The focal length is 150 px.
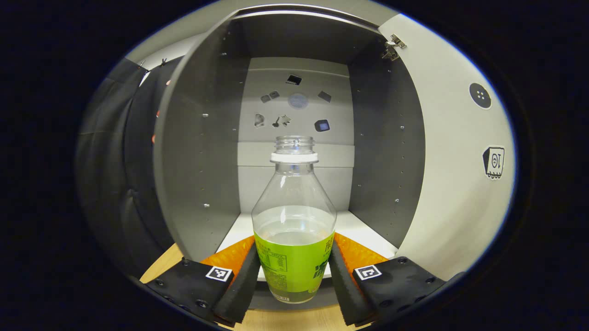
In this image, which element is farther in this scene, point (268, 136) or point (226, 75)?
point (268, 136)

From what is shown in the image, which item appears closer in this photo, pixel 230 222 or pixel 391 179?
pixel 391 179

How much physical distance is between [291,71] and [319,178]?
0.42 m

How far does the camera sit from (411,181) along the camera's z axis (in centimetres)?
20.8

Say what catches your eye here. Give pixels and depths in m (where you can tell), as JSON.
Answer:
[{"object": "cabinet", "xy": [294, 92], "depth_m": 0.411}, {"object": "door", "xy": [451, 151]}]

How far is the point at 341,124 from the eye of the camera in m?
0.43

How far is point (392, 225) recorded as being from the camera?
0.794 feet

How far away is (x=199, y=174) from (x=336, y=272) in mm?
239

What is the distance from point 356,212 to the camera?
0.40 m

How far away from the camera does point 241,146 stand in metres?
0.40

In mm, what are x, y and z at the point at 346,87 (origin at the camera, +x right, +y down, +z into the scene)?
(183, -310, 423)

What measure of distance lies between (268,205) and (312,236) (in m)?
0.04

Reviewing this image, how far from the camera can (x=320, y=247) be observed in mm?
91

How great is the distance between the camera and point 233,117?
35.5 centimetres

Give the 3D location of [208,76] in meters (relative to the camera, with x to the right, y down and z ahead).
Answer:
(-0.154, -0.182, 0.182)

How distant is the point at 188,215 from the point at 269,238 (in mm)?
156

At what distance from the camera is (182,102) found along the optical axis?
138 mm

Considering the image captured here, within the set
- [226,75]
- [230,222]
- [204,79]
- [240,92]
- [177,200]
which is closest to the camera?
[177,200]
